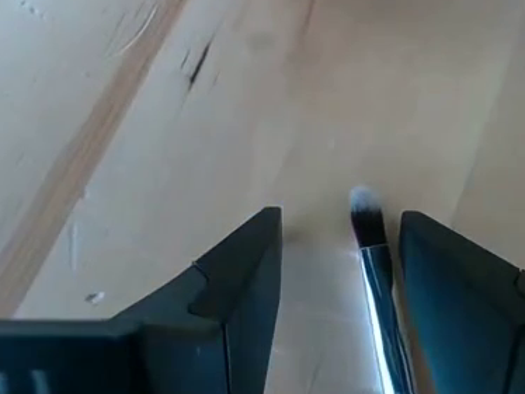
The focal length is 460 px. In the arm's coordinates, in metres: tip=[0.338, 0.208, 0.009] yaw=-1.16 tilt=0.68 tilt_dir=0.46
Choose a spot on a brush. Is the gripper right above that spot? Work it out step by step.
Brush: pixel (372, 265)
Going straight down, the gripper lands at: (350, 235)
Error right in the image ≈ 0.005 m
Error up in the image ≈ -0.008 m
Image right, in the arm's axes = (cos(yaw), sin(yaw)) = (cos(-1.16), sin(-1.16)) = (0.399, -0.917)
Image up, in the arm's axes = (-sin(yaw), cos(yaw)) = (0.917, 0.399)
Move = error right · image right + error up · image up = 0.005 · (0.399, -0.917) + (-0.008) · (0.917, 0.399) = (-0.005, -0.008) m
New position = tip + move = (0.338, 0.208) + (-0.005, -0.008) = (0.333, 0.200) m
Length of the move = √((-0.005)² + (-0.008)²) = 0.009 m
Lined up (within 0.02 m)? 0.009 < 0.02, so yes
